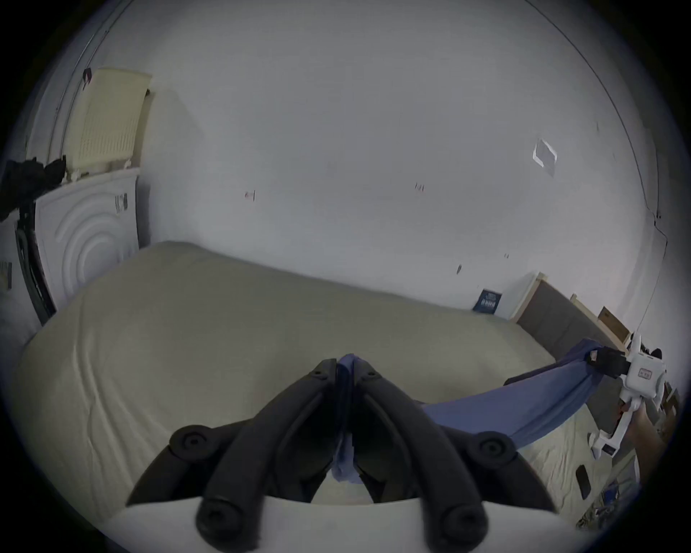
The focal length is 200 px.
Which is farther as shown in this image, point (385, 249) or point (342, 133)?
point (385, 249)

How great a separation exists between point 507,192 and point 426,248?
51.9 cm

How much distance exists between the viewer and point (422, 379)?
0.470 meters

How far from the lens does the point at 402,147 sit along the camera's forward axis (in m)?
0.661

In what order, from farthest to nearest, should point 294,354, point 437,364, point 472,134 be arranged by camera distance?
1. point 472,134
2. point 437,364
3. point 294,354

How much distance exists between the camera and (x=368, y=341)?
563 mm

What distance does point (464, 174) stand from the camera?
701 mm

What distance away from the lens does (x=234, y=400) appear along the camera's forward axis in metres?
0.295

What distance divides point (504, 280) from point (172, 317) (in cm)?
144.8

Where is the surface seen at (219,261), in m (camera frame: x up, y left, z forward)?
(0.065, 0.511, 0.726)

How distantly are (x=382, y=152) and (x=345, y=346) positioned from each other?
68.5cm

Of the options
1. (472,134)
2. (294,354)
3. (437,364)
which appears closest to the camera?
(294,354)

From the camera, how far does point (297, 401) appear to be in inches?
2.79

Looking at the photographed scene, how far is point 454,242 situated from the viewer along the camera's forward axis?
83.7 centimetres

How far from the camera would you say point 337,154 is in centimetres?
67.4

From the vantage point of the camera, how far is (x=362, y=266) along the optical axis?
87.3 centimetres

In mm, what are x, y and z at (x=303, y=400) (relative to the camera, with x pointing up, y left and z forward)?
(-50, 17, 73)

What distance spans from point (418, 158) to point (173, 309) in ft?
3.163

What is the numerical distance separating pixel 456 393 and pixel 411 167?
2.568 feet

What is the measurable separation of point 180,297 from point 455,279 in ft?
3.677

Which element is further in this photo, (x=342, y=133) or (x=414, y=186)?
(x=414, y=186)

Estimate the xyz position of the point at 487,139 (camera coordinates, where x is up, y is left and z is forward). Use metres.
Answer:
(0.608, -0.624, 0.619)

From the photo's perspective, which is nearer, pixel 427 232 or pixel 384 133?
pixel 384 133
